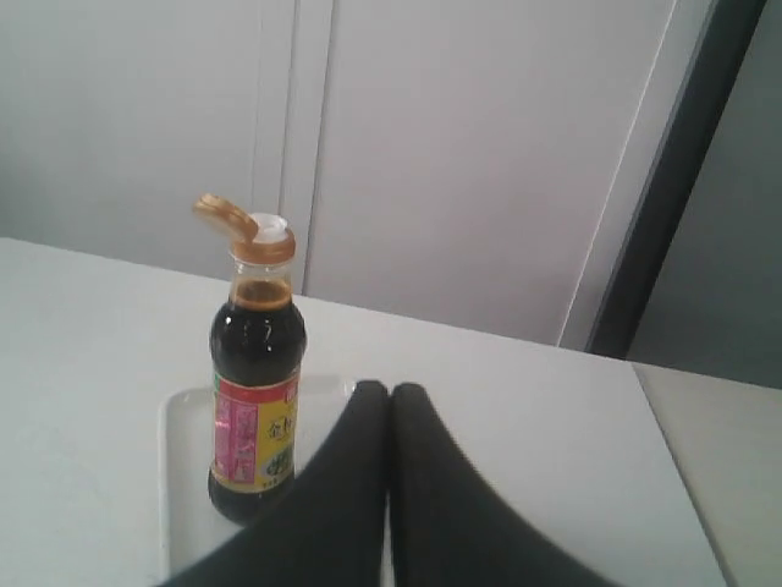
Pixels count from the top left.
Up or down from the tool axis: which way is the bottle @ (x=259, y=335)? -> down
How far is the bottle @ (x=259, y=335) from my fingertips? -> 284mm
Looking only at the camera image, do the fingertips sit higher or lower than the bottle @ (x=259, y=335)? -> lower
